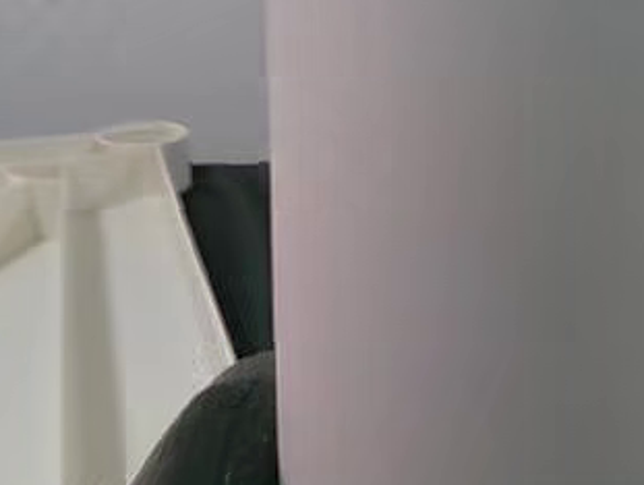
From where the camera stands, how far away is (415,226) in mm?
55

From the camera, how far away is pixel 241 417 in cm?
7.0

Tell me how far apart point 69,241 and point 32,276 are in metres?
0.038

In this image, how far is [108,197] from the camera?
468mm

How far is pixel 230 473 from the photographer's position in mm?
65

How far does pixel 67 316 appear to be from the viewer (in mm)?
327

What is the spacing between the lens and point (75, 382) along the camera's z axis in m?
0.283

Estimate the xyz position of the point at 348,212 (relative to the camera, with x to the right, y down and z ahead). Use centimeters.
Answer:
(0.2, -0.2, 5.7)

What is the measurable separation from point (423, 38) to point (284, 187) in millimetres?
15

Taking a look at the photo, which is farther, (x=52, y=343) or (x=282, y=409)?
(x=52, y=343)

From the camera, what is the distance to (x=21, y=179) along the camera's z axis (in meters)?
0.457

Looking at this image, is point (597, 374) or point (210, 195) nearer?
point (597, 374)

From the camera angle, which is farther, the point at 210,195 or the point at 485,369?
the point at 210,195

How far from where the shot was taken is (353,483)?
0.190ft

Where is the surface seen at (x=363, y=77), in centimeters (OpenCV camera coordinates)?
(0.3, -1.1, 5.6)

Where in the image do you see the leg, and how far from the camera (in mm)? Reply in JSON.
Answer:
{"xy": [524, 123], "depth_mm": 52}
